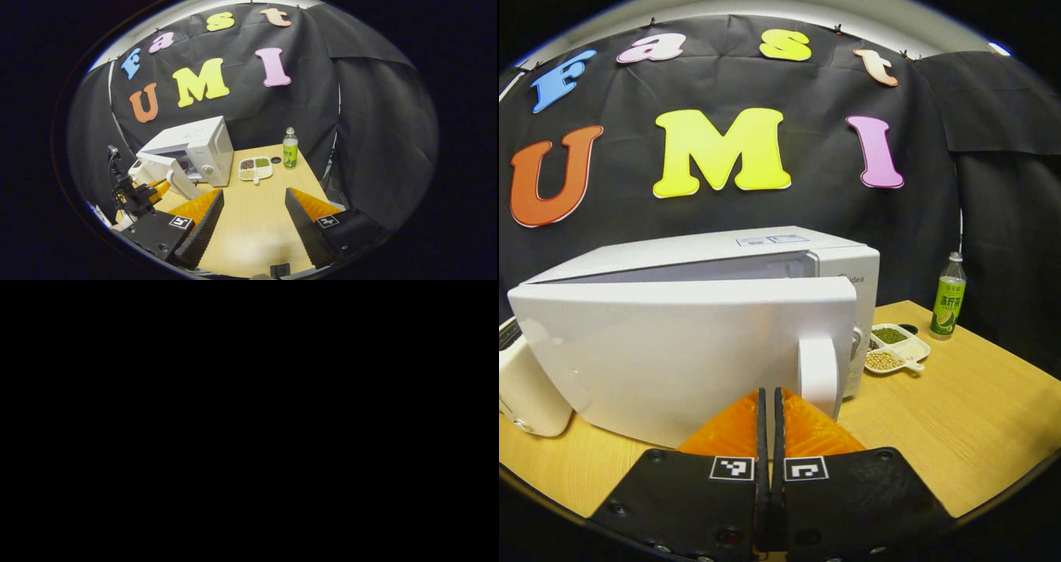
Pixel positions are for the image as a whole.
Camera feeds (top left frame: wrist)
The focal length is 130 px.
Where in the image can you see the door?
(170, 175)

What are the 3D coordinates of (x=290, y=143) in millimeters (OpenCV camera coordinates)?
(157, 2, 473)

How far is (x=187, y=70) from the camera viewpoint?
60.5 centimetres

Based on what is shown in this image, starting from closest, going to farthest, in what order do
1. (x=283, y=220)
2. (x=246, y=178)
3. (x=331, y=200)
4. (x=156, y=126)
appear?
(x=283, y=220), (x=246, y=178), (x=156, y=126), (x=331, y=200)

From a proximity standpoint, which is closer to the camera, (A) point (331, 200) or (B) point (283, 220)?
(B) point (283, 220)

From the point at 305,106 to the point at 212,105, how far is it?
23.78 inches

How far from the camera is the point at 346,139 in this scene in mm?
696

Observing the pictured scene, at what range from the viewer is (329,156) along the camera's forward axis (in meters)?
0.926

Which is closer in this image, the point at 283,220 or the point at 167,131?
the point at 283,220

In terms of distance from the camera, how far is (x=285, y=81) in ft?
2.142

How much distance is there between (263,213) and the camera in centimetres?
36.9

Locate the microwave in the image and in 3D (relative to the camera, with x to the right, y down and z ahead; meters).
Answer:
[198, 150], at (-0.180, 0.026, 0.400)

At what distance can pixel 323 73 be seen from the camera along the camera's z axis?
58.9cm

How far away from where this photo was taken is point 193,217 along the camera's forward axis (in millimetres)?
79

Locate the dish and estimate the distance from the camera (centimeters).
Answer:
(256, 168), 57.8 centimeters

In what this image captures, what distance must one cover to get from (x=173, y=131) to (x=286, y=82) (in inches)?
29.03

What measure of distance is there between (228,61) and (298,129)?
683 millimetres

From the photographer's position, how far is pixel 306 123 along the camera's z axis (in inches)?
30.79

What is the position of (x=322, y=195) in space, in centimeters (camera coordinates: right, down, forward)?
(26.3, 21.4, 35.9)

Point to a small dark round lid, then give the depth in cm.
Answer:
(276, 160), 62.3 cm

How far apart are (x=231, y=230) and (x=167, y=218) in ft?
1.213

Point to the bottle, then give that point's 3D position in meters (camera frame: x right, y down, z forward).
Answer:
(290, 150), at (0.159, 0.030, 0.480)
